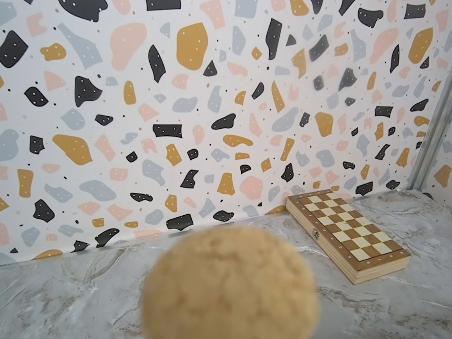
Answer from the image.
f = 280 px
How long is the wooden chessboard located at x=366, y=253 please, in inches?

Somewhere around 9.6 in.

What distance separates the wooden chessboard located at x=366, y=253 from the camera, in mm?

Approximately 504 mm.

